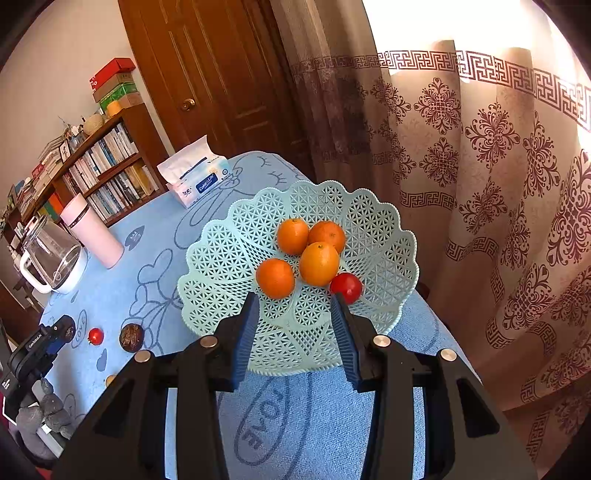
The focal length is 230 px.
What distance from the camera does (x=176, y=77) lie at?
861 mm

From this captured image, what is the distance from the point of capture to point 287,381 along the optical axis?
0.523ft

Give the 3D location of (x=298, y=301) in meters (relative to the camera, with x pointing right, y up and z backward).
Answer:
(0.005, -0.056, -0.211)

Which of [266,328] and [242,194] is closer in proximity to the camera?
[266,328]

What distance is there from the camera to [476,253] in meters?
0.427

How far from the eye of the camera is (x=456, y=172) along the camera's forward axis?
1.521ft

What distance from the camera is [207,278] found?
0.215 meters

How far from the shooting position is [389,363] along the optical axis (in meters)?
0.063

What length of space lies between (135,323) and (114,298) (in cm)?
9.7

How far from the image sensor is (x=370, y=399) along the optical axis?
130 millimetres

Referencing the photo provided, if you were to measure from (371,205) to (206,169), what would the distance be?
12.98 inches

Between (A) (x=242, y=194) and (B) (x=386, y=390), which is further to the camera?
(A) (x=242, y=194)

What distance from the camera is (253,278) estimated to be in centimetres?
24.4

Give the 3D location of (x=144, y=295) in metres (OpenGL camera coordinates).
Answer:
(-0.216, -0.078, -0.272)

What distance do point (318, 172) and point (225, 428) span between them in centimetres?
107.5

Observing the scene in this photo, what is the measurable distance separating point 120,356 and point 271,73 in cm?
129.3

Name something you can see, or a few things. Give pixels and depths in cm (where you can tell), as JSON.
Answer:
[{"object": "small red fruit", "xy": [95, 336]}, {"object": "basket", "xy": [228, 258], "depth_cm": 24.4}, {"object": "wooden door", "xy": [228, 73], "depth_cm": 91.8}]

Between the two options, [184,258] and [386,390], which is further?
[184,258]
